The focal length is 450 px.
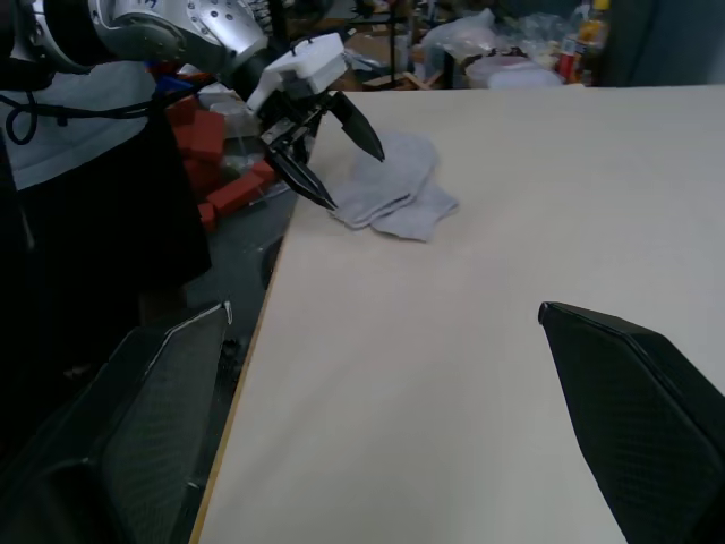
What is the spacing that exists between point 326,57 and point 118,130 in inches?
16.37

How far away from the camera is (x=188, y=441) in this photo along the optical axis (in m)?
0.077

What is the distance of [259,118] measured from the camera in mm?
363

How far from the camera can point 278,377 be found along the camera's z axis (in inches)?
11.25

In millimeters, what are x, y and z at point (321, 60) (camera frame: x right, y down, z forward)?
(-30, -149, 311)

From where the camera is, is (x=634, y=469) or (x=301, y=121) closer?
(x=634, y=469)

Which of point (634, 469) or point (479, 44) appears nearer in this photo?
point (634, 469)

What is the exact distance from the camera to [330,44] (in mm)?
314

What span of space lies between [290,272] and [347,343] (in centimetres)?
9.1

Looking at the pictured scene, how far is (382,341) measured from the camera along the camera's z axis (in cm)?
30.3

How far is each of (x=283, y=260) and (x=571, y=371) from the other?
1.004 feet

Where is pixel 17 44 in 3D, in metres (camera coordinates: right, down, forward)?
(-0.262, -0.171, 0.330)

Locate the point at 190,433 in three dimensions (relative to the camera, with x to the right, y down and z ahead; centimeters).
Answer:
(-3.1, 2.9, 7.9)

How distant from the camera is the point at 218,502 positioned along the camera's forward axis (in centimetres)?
22.8

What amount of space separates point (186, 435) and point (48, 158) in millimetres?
574

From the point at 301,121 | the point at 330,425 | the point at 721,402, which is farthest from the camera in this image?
the point at 301,121

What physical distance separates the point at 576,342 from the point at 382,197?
0.351 meters

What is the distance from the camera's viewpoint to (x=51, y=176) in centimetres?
52.9

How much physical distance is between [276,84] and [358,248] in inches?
5.74

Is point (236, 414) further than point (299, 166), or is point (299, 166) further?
point (299, 166)

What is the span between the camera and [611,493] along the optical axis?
0.077 m

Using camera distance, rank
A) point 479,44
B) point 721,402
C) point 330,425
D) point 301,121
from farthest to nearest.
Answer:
point 479,44 > point 301,121 > point 330,425 > point 721,402

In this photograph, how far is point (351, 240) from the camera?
39.1 centimetres
